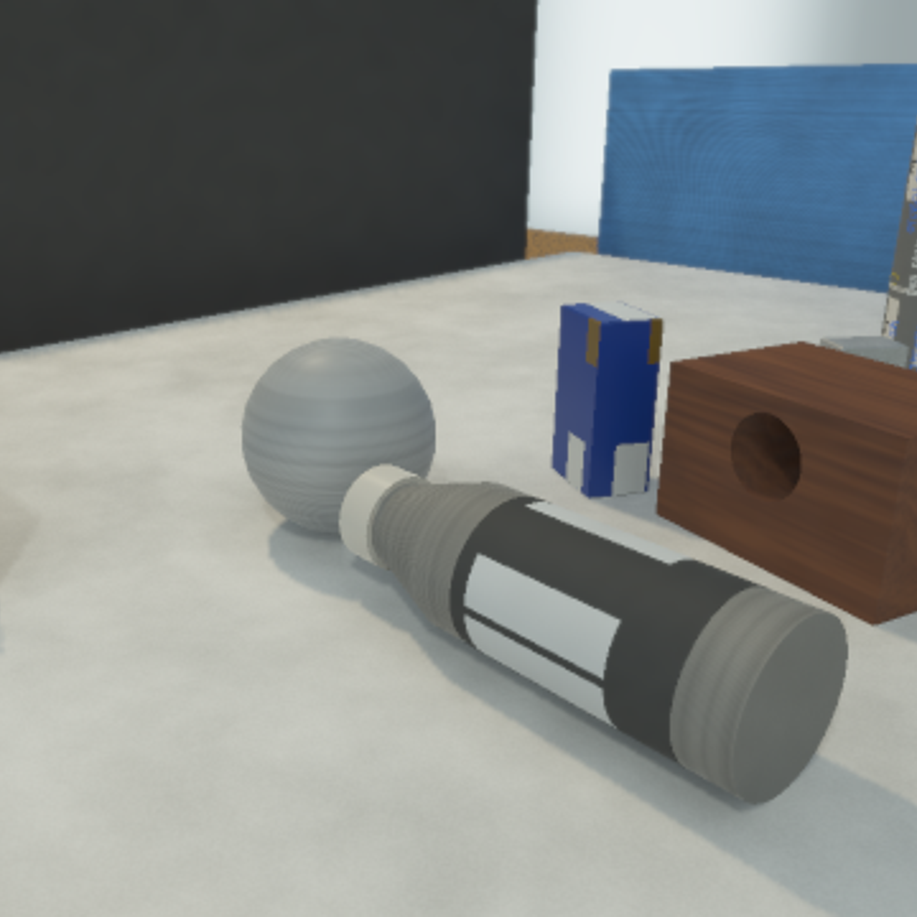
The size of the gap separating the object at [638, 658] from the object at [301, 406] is 6 mm.
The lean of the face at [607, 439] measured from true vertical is 0 degrees.
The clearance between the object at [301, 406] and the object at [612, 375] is 61 mm.
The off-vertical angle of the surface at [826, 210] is 0 degrees.
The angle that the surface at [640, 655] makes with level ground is 66 degrees.
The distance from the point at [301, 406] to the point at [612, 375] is 120 mm.
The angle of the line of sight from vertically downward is 70 degrees.
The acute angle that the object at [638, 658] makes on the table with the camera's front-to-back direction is 44 degrees.
